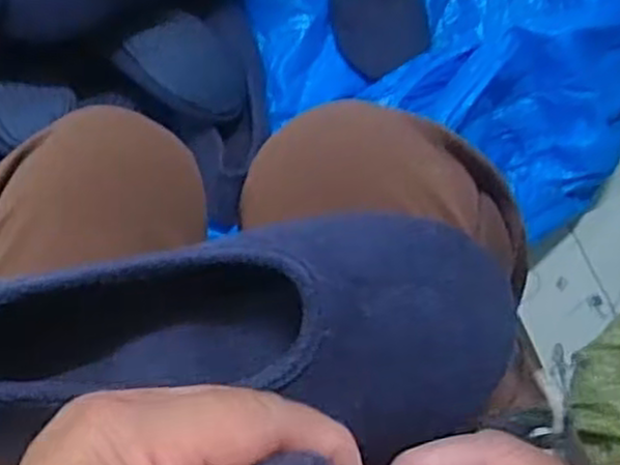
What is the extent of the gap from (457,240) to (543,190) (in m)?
0.547

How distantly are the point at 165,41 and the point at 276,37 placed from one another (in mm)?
135

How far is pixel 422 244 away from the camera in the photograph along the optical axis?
12.34 inches

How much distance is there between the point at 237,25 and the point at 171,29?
71 millimetres

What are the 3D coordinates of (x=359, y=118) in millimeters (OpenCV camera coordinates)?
(22, -54, 376)

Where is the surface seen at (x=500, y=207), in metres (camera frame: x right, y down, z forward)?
(0.103, -0.014, 0.447)

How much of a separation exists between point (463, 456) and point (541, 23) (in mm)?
676

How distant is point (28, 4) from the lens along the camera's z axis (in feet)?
2.252

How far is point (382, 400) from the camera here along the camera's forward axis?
0.995 feet

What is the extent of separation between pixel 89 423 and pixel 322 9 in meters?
0.738

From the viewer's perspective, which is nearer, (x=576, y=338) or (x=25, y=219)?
(x=25, y=219)

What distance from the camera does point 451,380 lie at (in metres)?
0.313

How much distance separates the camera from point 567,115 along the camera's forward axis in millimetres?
809

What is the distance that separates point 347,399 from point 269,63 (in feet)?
2.010

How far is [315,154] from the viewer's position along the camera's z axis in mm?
384

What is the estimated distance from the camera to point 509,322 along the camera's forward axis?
32.2cm

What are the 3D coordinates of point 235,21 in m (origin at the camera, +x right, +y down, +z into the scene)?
(-0.079, -0.223, 0.818)

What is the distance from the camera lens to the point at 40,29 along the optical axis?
70.7 cm

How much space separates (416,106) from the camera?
2.624ft
